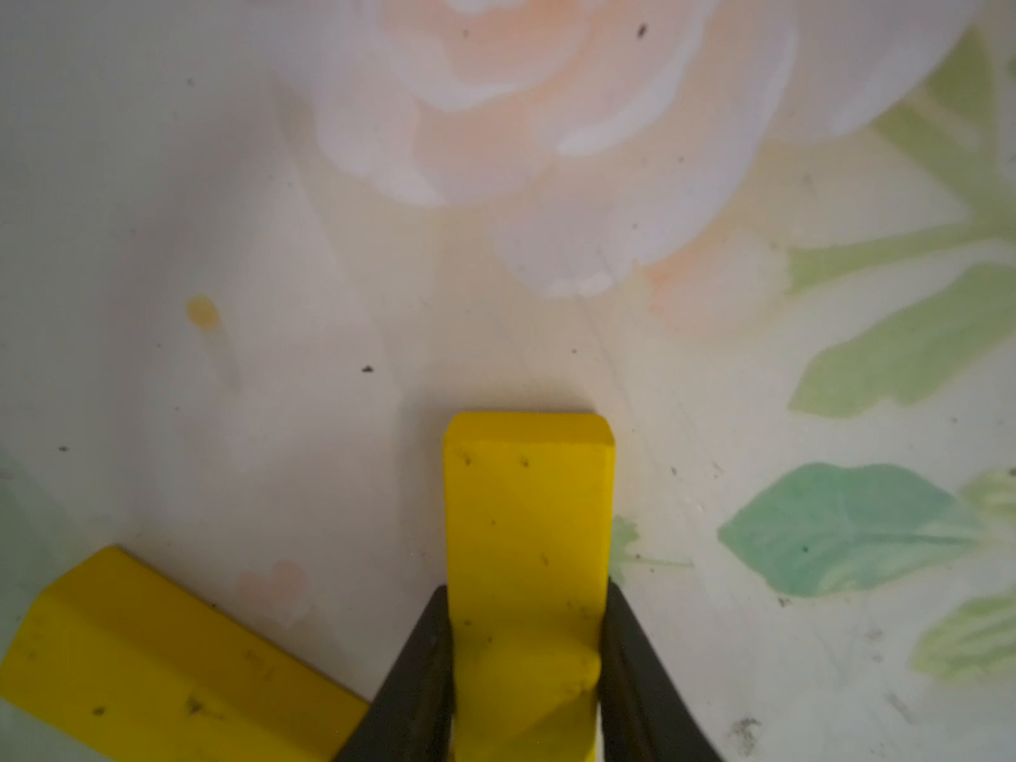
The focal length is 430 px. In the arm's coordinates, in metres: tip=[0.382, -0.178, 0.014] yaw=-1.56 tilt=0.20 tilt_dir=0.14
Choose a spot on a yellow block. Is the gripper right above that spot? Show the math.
Yellow block: at (526, 513)
Going straight down, the gripper lands at: (530, 610)
Error right in the picture ≈ -0.001 m
Error up in the picture ≈ 0.031 m
Picture right, in the arm's axes = (cos(yaw), sin(yaw)) = (cos(-1.56), sin(-1.56)) = (0.011, -1.000)
Picture up, in the arm's axes = (-sin(yaw), cos(yaw)) = (1.000, 0.011)
Move = error right * picture right + error up * picture up = -0.001 * (0.011, -1.000) + 0.031 * (1.000, 0.011) = (0.031, 0.001) m
Target = tip + move = (0.382, -0.178) + (0.031, 0.001) = (0.413, -0.177) m
Length of the move = sqrt(0.031^2 + 0.001^2) = 0.031 m
Lined up (within 0.02 m)? 0.031 >= 0.02, so no
